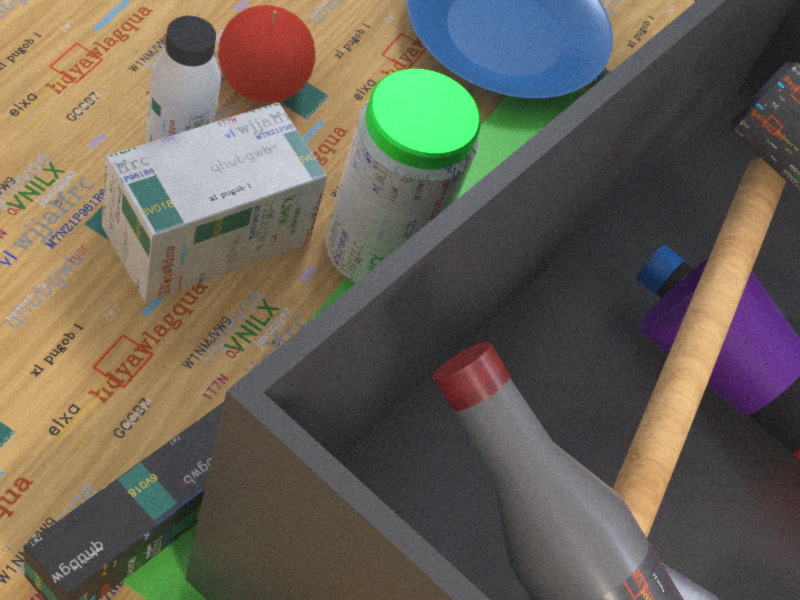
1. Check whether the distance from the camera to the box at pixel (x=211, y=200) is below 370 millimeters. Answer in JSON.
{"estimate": false}
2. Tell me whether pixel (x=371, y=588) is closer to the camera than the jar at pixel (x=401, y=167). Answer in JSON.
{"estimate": true}
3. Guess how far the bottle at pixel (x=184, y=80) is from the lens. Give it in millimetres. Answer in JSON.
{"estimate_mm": 834}
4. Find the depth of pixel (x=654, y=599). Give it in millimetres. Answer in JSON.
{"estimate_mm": 597}
